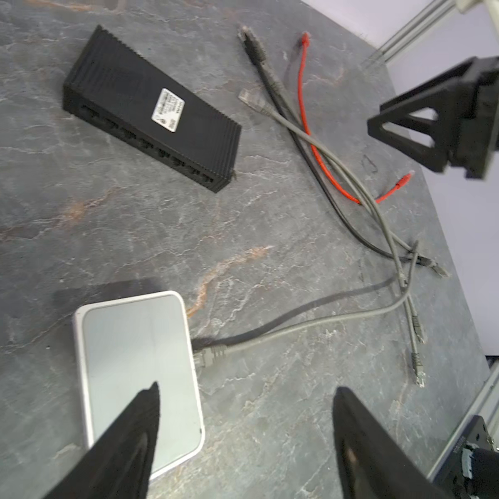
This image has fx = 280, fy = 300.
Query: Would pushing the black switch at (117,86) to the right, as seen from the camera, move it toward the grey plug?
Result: yes
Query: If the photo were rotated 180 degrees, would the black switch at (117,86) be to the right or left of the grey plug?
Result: right
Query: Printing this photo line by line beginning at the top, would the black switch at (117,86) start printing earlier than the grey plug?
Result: yes
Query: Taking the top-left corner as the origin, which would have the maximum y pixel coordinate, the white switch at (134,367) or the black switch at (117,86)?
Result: the white switch
